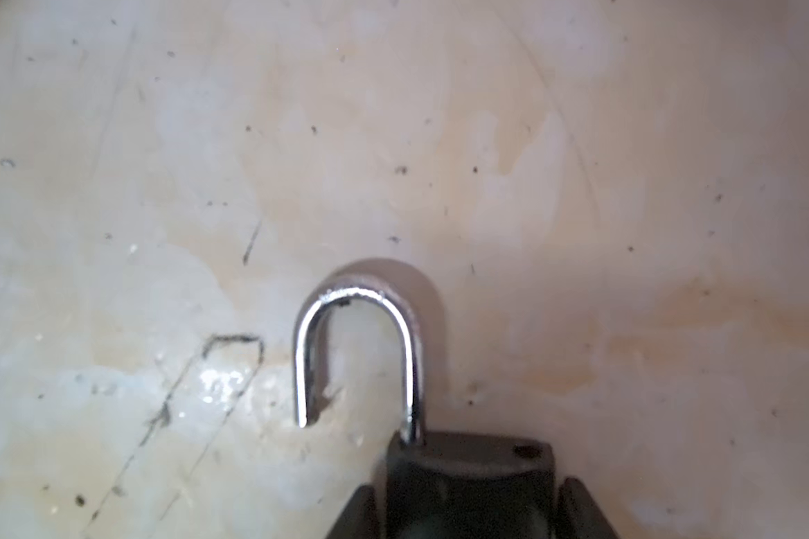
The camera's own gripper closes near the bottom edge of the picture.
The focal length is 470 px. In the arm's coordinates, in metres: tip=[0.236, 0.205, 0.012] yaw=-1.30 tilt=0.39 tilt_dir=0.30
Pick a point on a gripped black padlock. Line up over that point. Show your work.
Gripped black padlock: pixel (466, 520)
Spot straight below the gripper: (458, 516)
Error right in the picture ≈ 0.002 m
Error up in the picture ≈ 0.007 m
Picture right, in the arm's axes = (cos(yaw), sin(yaw)) = (cos(-1.30), sin(-1.30)) = (0.267, -0.964)
Picture up, in the arm's axes = (-sin(yaw), cos(yaw)) = (0.964, 0.267)
Move = error right × picture right + error up × picture up = 0.002 × (0.267, -0.964) + 0.007 × (0.964, 0.267) = (0.007, 0.000) m
Goal = tip + move = (0.236, 0.205) + (0.007, 0.000) = (0.243, 0.205) m
Distance to move = √(0.007² + 0.000²) = 0.007 m
Lined up to begin with (within 0.02 m)? 0.007 < 0.02, so yes
